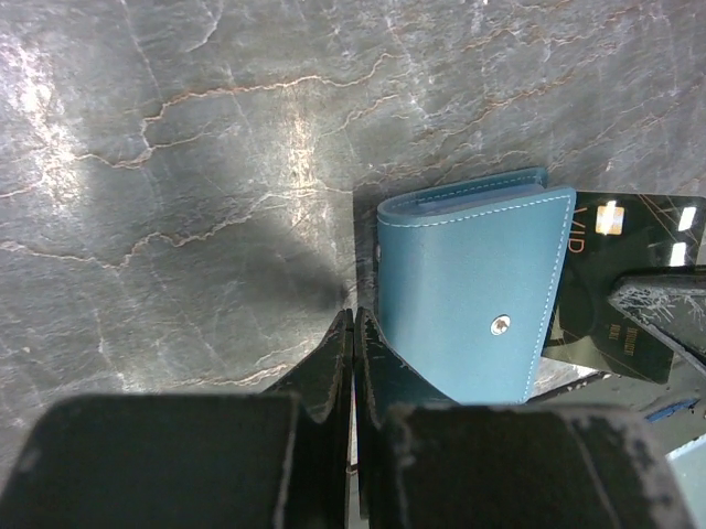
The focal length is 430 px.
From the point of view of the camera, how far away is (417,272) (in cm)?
13.8

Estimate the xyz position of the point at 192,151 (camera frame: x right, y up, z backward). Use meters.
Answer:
(-0.045, 0.030, -0.115)

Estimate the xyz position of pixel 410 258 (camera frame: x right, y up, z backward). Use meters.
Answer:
(0.016, 0.002, -0.135)

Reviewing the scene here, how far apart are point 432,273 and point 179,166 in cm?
8.2

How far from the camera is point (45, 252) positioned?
4.34 inches

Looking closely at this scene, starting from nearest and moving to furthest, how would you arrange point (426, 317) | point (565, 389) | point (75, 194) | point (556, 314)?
point (75, 194) → point (426, 317) → point (556, 314) → point (565, 389)

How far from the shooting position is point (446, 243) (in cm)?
13.6

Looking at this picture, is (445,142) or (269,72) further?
(445,142)

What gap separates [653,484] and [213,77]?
4.62 inches

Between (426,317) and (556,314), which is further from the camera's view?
(556,314)

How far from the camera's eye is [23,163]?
0.331 feet

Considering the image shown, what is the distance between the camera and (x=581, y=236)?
16.6cm

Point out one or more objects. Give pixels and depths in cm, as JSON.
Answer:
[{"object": "dark card", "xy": [601, 320], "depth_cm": 17.5}, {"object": "closed teal card holder", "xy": [463, 287], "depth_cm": 14.8}]

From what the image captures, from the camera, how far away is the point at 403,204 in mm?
143

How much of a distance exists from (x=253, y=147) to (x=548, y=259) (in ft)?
0.364

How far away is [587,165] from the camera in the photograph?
179 millimetres

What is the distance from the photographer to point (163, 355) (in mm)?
135

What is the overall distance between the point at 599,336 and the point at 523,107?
99 mm
